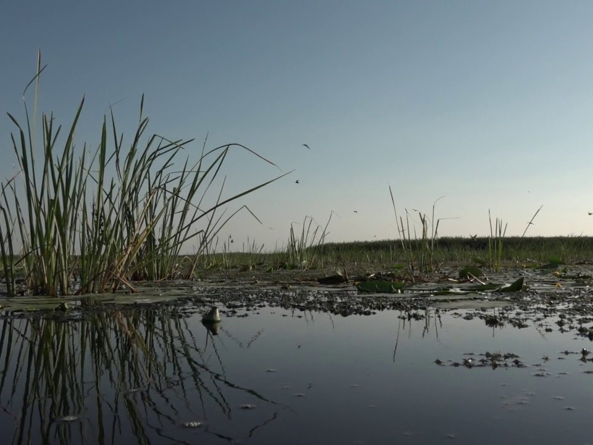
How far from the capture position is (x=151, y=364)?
1369 mm

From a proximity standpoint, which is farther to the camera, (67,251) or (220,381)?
(67,251)

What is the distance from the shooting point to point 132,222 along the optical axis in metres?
3.82

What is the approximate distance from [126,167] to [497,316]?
2.04 metres

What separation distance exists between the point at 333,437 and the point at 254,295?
2265 millimetres

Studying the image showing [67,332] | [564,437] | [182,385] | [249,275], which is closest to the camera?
[564,437]

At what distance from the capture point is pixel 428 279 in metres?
4.33

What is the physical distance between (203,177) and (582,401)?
285 centimetres

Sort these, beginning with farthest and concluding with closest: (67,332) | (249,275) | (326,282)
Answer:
(249,275)
(326,282)
(67,332)

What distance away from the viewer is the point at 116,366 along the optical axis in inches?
53.1

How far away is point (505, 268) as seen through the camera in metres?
6.32

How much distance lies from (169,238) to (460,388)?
9.58 feet

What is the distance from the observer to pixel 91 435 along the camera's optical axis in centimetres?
90

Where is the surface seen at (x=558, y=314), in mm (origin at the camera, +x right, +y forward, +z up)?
(1059, 2315, -375)

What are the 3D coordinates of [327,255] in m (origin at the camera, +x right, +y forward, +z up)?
(0.66, 12.04, -0.71)

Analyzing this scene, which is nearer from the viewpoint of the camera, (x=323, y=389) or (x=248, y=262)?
(x=323, y=389)

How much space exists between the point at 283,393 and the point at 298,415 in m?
0.14

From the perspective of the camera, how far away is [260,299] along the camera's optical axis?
9.75 feet

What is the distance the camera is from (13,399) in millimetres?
1087

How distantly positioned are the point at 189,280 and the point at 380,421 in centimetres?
363

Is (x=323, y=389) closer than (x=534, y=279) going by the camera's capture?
Yes

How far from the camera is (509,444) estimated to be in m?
0.89

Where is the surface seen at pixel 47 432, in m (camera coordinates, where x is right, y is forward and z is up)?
(-0.41, 0.91, -0.35)
